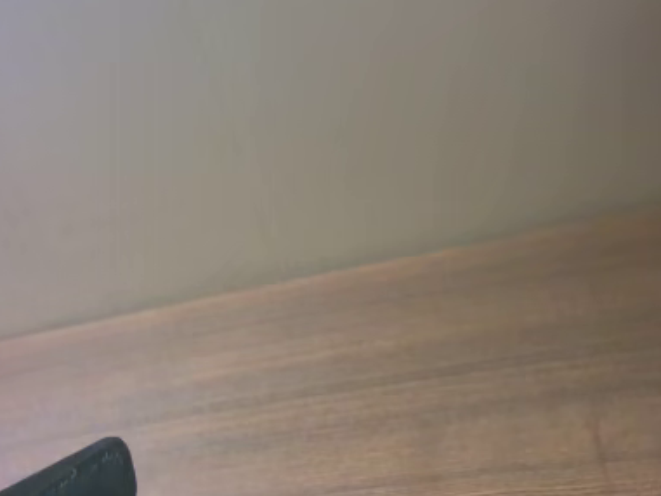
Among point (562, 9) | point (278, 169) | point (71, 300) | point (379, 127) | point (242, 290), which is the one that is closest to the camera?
point (562, 9)

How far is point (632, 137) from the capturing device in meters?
0.550

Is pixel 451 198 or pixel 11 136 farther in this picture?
pixel 11 136

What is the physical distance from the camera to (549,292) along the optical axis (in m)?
0.471

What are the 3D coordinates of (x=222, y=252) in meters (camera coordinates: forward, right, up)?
(0.688, -0.124, -0.006)

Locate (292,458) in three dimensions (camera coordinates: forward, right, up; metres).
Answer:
(0.390, -0.025, -0.145)

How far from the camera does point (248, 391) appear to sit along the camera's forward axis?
483 mm

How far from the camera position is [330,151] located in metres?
0.615

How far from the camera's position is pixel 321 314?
0.567 meters

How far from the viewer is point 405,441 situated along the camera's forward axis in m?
0.366

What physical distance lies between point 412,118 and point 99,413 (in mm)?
408

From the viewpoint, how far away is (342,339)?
511mm

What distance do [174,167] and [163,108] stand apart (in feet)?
0.211

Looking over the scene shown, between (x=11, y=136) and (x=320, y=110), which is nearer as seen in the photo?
(x=320, y=110)

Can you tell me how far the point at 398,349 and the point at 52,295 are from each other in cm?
49.4

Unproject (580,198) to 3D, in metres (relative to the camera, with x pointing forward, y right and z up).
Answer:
(0.585, 0.272, 0.054)

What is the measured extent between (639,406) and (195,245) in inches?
20.30

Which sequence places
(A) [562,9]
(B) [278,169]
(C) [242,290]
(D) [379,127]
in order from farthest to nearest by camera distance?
(C) [242,290] → (B) [278,169] → (D) [379,127] → (A) [562,9]

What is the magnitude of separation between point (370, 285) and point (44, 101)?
15.74 inches

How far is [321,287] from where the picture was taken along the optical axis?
2.060ft

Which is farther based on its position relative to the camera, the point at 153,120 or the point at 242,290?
the point at 242,290

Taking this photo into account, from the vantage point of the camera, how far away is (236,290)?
691mm

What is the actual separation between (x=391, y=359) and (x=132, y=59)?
1.339 feet
